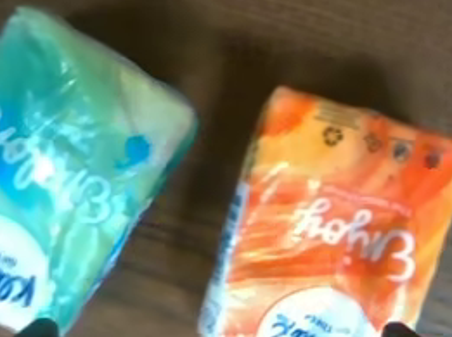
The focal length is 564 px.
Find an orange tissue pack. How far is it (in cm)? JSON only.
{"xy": [335, 242], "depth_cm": 14.1}
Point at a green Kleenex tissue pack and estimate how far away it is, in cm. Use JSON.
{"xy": [40, 206], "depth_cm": 14.2}
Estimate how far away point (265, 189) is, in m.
0.142
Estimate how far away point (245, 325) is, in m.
0.144
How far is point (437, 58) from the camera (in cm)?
16.8
